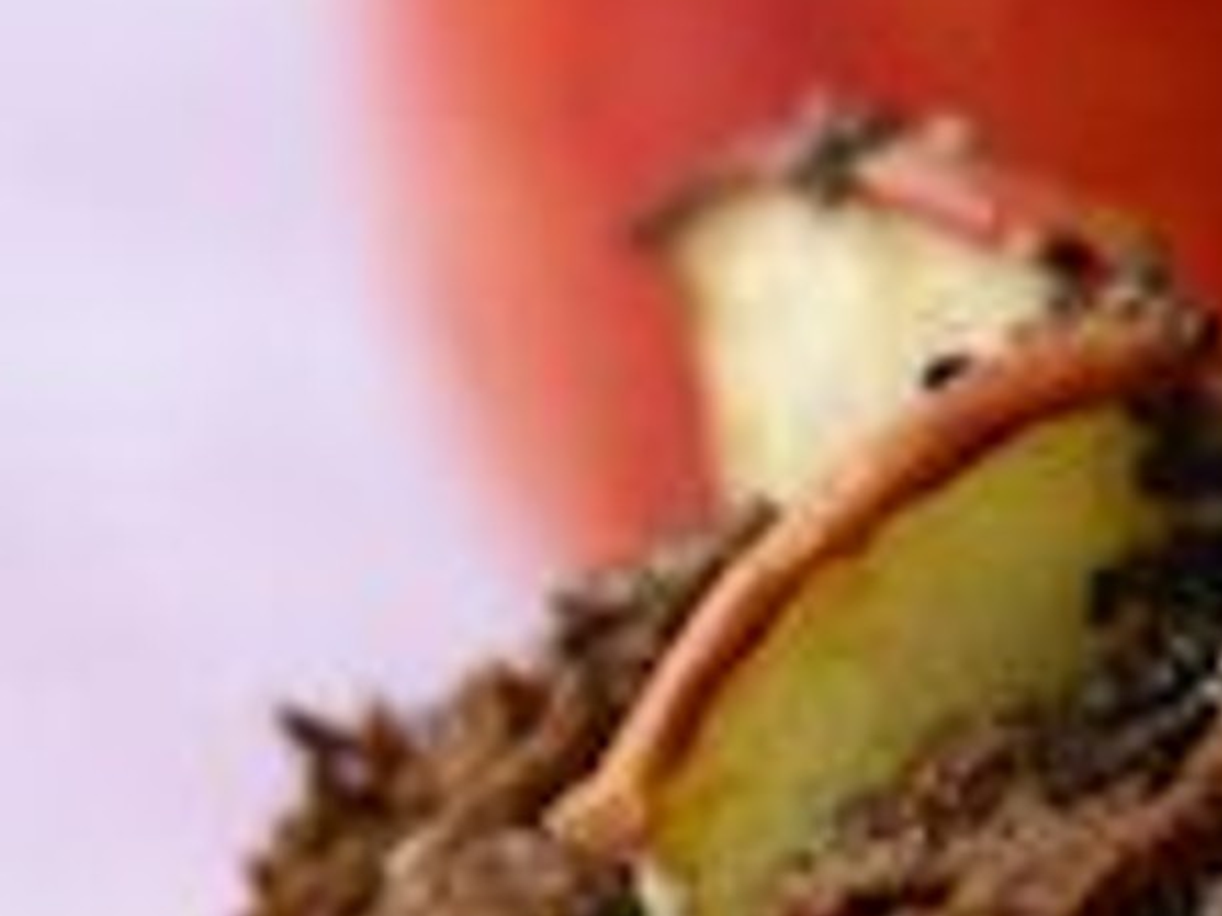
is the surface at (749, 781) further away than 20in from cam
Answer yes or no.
no

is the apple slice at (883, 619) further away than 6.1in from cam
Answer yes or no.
yes

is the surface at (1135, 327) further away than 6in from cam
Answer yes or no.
yes

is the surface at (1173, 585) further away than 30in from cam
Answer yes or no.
no

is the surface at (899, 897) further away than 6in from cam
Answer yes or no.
yes

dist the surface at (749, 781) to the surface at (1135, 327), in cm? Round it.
2cm

